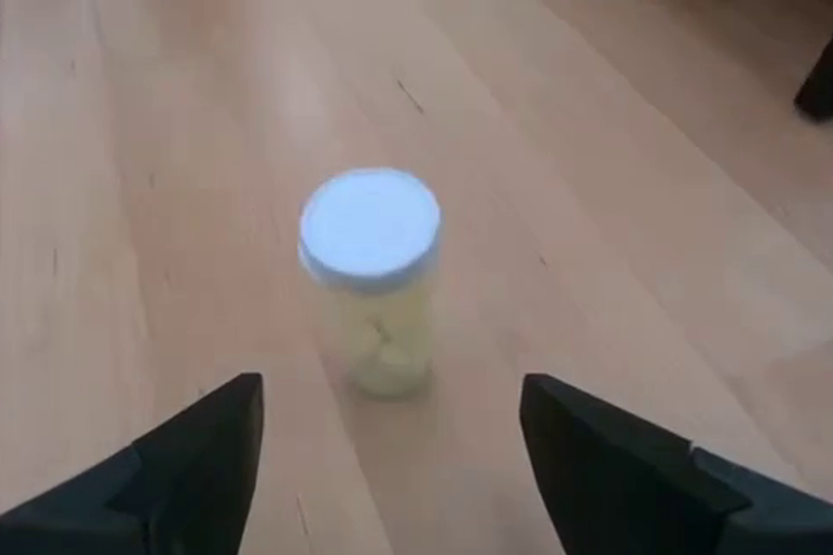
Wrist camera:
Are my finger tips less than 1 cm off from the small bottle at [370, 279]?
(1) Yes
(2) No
2

